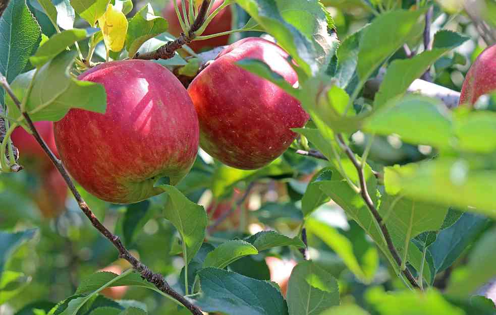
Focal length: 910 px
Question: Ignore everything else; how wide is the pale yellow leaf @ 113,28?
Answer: It measures about 0.6 inches.

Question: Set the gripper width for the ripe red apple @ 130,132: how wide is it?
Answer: Best guess: 3.3 inches.

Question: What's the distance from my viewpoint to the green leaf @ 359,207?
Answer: Its depth is about 19.3 inches.

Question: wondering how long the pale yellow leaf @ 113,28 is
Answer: Best guess, 1.1 inches.

